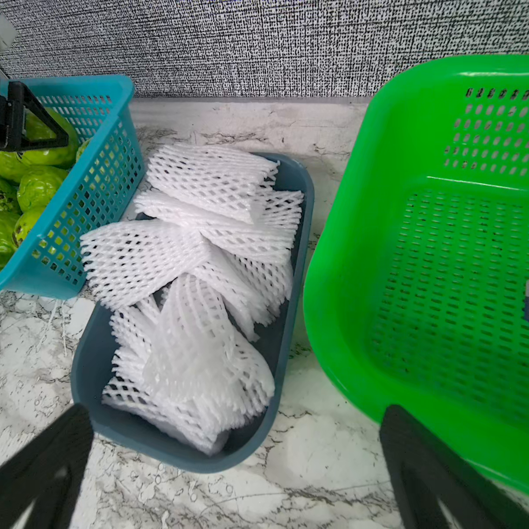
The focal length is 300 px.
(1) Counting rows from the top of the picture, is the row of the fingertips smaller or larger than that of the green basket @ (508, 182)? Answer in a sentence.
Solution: The row number is larger for the fingertips.
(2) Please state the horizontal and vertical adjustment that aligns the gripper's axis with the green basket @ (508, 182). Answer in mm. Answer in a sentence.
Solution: The gripper should go 243 millimetres to the right and 24 millimetres up.
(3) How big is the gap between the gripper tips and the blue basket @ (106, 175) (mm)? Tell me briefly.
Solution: Distance from the fingertips to the blue basket @ (106, 175): 312 millimetres.
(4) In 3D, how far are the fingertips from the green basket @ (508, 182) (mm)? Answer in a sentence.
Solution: The gap between the jaw tips and the green basket @ (508, 182) is about 321 millimetres.
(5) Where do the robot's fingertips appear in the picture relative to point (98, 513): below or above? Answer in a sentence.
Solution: The robot's fingertips appear above point (98, 513) in the picture.
